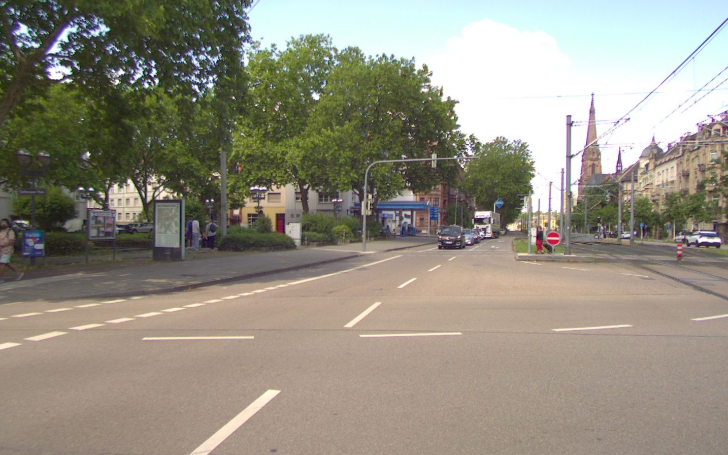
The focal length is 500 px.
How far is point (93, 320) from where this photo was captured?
7826mm

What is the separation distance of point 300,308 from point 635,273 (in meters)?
12.3

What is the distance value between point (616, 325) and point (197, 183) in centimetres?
5621

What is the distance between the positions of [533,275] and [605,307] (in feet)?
21.7

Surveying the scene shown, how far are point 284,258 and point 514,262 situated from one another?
10.2m

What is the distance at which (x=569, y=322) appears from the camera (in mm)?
8327

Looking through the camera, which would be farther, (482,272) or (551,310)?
(482,272)

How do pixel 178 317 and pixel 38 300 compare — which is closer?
pixel 178 317

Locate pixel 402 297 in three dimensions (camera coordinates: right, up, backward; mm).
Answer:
(823, -1483, -11209)

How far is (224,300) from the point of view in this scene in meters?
10.5

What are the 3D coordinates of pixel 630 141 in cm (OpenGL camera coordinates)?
(1435, 445, -2844)

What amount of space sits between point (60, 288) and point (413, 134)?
142 ft

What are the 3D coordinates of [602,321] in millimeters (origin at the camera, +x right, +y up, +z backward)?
(4117, -1575, -9047)

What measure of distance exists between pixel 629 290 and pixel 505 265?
27.2 feet

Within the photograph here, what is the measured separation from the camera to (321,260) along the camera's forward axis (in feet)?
75.0

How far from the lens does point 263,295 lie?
11499 millimetres

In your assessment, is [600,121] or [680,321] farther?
[600,121]

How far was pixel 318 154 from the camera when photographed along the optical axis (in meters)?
49.4

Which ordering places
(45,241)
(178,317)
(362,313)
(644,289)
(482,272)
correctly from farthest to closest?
1. (45,241)
2. (482,272)
3. (644,289)
4. (362,313)
5. (178,317)

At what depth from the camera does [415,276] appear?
16.6m

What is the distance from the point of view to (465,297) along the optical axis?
11.2 meters

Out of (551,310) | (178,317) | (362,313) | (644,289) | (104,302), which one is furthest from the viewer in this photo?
(644,289)

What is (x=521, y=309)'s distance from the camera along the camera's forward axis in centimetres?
959
